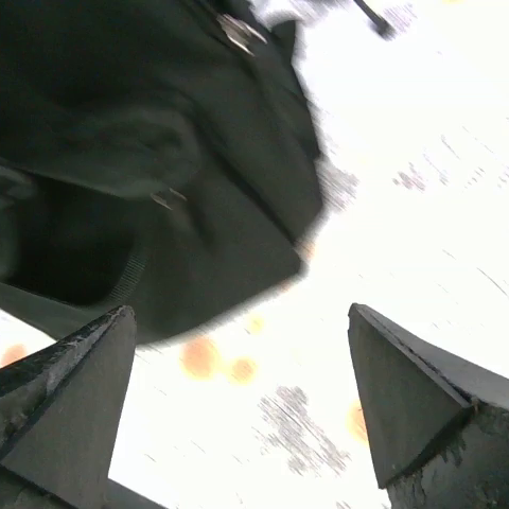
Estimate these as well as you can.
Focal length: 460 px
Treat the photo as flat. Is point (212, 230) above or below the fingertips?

above

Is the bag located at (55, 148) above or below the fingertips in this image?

above

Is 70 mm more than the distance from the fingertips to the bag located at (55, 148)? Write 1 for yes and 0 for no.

0

